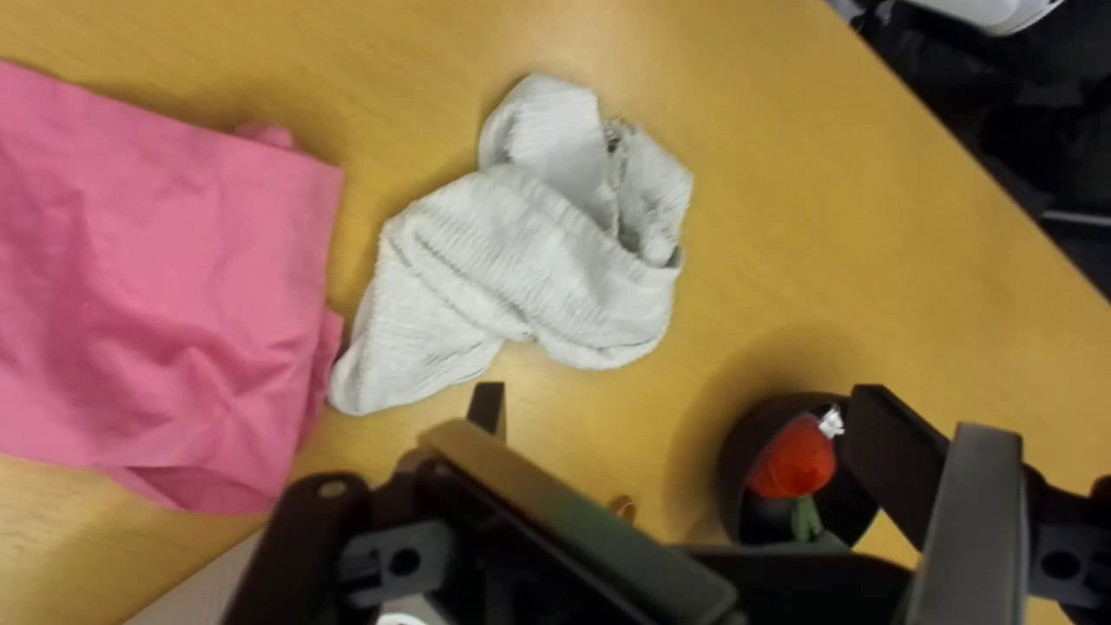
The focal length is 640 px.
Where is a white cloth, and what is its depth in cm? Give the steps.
Pixel: (529, 260)
Endpoints: (385, 223), (669, 321)
Apparent span = √((669 − 385)² + (321 − 223)²) = 300 px
Physical span ≈ 18.2 cm
Distance = focal length × physical span / apparent span = 640 × 18.2 / 300 = 38.8 cm
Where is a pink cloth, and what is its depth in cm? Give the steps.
Pixel: (166, 270)
Endpoints: (170, 119), (170, 509)
Apparent span = 509 − 119 = 390 px
Physical span ≈ 21.7 cm
Distance = focal length × physical span / apparent span = 640 × 21.7 / 390 = 35.6 cm
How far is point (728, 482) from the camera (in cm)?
53.7
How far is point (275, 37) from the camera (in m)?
0.35
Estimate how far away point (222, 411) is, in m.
0.35
